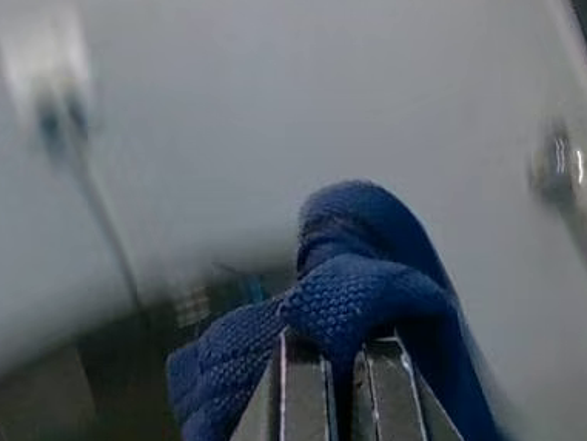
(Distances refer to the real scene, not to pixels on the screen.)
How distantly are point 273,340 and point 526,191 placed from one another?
0.576 metres

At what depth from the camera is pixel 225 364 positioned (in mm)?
108

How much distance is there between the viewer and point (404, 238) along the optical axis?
0.123m

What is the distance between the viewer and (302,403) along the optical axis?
0.077 meters

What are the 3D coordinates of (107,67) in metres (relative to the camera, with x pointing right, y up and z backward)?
(-0.176, 0.144, -0.596)

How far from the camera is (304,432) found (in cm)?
7.3

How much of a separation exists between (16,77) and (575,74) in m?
0.564

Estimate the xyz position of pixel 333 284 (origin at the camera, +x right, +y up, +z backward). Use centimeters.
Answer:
(0.6, -0.9, -9.2)

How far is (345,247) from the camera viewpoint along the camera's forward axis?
117 mm

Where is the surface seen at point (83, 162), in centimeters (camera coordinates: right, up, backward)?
(-18.8, 5.1, -56.5)

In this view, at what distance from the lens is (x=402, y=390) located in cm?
7.8

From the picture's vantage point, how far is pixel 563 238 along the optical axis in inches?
24.30

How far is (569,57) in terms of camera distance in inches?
26.75

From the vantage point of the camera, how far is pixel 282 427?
7.4cm
